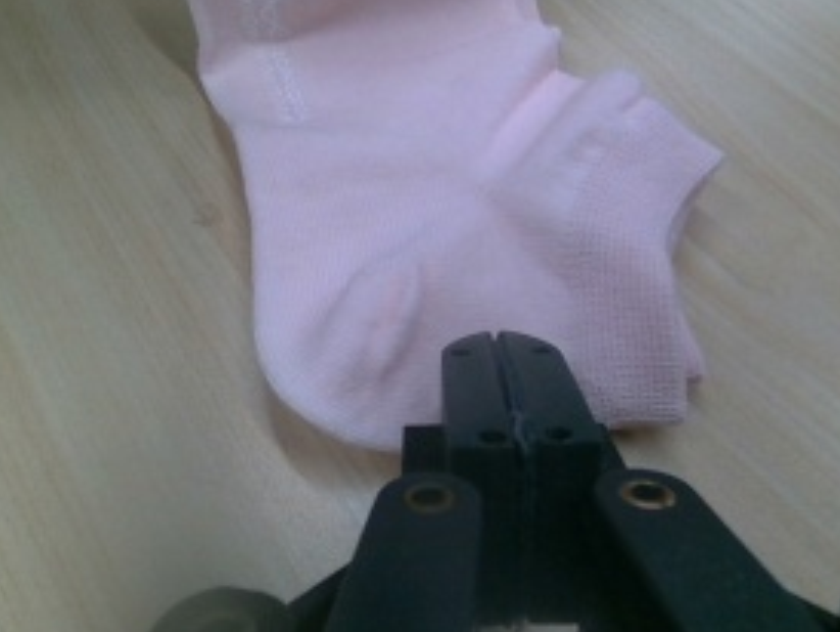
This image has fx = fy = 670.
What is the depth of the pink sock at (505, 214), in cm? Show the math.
Real size ≈ 7.8 cm
Edge pixels: (252, 214), (682, 214)
Size in the image = 682 − 252 = 430 px
Depth = focal length × real size / size in the image = 670 × 7.8 / 430 = 12.2 cm
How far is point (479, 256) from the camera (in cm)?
11.3
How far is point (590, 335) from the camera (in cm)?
10.4
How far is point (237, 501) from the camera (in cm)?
10.6
